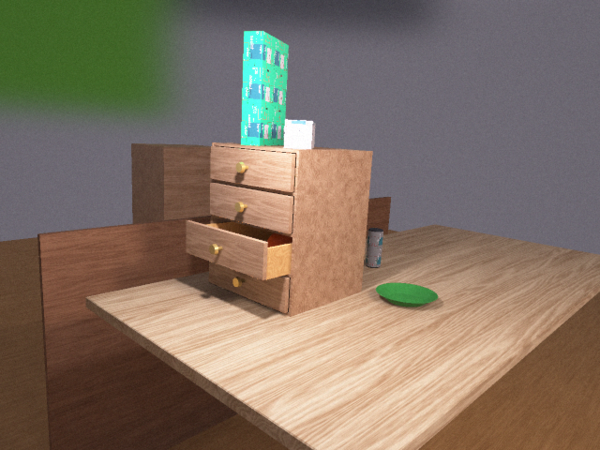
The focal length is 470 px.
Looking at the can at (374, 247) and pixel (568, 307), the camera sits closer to pixel (568, 307).
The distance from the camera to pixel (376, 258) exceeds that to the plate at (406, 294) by 0.26m.
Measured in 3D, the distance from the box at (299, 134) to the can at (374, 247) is 0.61m.
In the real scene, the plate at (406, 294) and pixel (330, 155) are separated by 0.48m, point to point.
